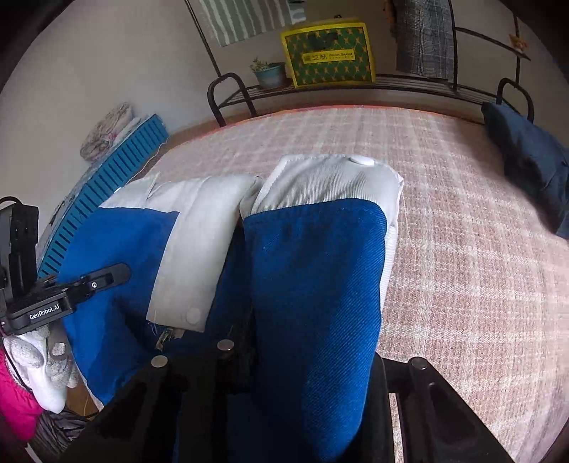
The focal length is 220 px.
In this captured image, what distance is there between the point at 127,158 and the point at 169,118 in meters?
0.530

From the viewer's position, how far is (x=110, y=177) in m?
1.263

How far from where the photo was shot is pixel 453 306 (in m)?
0.132

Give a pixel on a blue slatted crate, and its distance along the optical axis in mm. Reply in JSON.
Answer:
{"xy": [107, 185], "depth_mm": 1252}

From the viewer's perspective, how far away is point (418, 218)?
0.597ft

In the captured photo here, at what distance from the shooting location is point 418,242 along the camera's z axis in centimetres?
16.9

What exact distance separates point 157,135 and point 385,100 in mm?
1861

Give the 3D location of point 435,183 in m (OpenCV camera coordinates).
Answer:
(0.166, -0.072, 0.198)

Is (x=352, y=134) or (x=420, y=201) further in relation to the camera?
(x=352, y=134)

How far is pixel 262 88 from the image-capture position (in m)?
0.843

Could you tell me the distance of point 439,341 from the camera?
122 mm

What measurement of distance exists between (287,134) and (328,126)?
7.2cm

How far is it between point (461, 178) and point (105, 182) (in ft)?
6.518

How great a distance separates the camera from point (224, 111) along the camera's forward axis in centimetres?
142.5

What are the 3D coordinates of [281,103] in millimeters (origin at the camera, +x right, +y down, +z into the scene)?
(-32, -905, 1171)

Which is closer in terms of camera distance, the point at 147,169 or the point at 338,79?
the point at 338,79

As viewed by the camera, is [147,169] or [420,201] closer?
[420,201]

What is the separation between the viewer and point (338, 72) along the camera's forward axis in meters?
0.645
